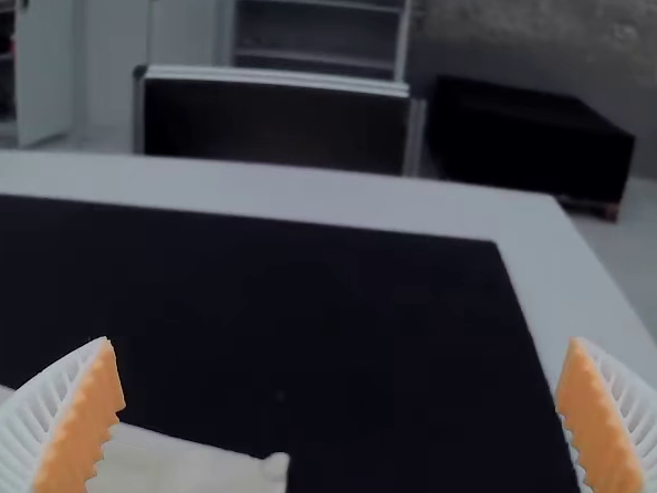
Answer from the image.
In this picture, how far from the camera is the spot at 532,295? Answer: 28.4 inches.
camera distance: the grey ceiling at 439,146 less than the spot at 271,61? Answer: No grey ceiling visible.
Which one's nearer, the spot at 197,9 or the spot at 222,138? Answer: The spot at 222,138.
what's the real distance the towel at 190,473 to the spot at 536,475 Answer: 10.6 inches.
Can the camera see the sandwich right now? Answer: Nope.
